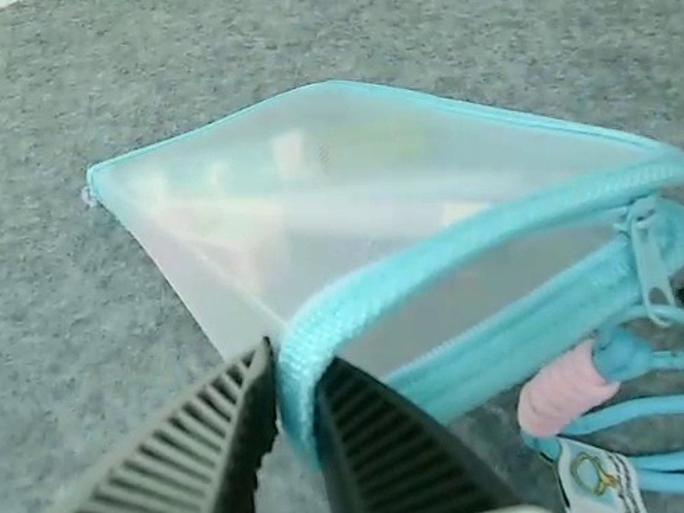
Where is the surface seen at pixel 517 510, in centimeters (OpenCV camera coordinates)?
(2.2, 3.2, 7.9)

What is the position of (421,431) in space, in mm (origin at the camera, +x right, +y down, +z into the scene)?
(12, 27, 97)

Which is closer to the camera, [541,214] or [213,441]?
[213,441]

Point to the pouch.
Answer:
(362, 193)

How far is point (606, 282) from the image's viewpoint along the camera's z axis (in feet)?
0.472

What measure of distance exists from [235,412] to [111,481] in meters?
0.021

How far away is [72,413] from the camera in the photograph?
0.783 ft

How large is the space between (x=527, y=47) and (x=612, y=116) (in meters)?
0.061

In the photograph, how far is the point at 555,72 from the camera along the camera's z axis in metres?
0.308

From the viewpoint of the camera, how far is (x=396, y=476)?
0.089 meters

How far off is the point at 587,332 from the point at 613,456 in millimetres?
81

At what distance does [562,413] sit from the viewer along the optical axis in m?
0.171

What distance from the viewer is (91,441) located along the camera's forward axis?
0.232 metres

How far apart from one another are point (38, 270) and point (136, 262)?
4.5 centimetres

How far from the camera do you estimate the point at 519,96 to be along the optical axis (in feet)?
0.991

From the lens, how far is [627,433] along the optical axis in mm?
208

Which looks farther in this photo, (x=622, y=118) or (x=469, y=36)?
(x=469, y=36)

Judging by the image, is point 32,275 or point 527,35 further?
point 527,35
